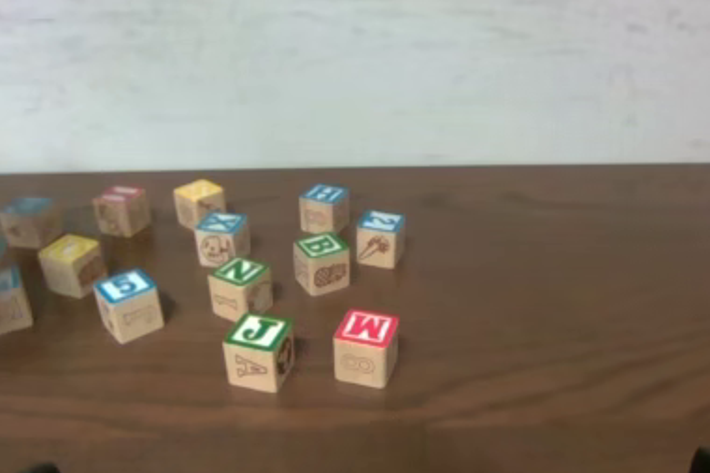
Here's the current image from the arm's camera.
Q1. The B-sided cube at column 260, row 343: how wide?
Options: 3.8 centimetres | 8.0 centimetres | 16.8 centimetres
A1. 3.8 centimetres

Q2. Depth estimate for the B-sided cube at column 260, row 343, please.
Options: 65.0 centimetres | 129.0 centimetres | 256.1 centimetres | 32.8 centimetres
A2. 32.8 centimetres

